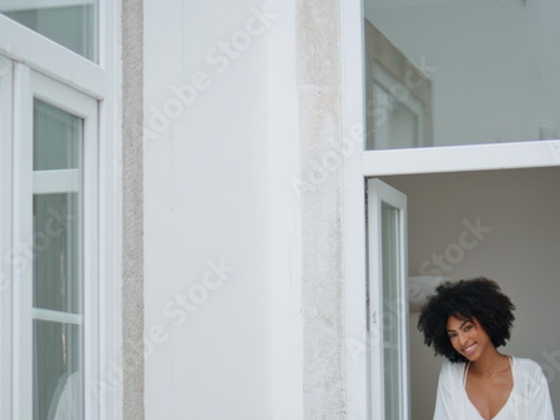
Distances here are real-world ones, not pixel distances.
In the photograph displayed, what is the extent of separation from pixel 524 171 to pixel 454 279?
2.20 ft

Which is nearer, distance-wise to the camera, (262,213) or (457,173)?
(262,213)

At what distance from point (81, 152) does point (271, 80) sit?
1.04 m

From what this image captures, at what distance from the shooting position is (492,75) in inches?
168

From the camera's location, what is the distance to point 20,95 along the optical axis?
3117 mm

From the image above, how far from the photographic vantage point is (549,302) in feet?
20.8

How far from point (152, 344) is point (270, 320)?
688 millimetres

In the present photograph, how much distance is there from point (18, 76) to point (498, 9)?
188 cm

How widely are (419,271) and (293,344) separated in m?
2.47

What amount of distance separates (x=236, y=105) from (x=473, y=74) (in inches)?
33.3

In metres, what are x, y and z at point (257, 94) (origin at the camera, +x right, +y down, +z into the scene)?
(-0.08, -0.40, 4.25)

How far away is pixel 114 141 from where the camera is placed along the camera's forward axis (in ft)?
11.7

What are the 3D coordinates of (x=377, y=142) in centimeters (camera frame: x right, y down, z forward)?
(34, -23, 428)

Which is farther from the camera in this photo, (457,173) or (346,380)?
(457,173)

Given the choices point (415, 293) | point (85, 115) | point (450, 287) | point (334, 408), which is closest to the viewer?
point (85, 115)

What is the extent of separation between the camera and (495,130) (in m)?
4.22

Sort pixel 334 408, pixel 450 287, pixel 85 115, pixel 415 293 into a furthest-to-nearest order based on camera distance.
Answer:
1. pixel 415 293
2. pixel 450 287
3. pixel 334 408
4. pixel 85 115

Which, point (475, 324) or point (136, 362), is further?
point (475, 324)

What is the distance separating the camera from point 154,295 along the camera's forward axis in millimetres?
3654

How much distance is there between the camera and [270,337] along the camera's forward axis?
4216 millimetres

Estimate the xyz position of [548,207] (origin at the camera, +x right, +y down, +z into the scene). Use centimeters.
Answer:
(139, -1, 639)

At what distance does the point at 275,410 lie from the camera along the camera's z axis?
4205mm

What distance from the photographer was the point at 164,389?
3654 mm
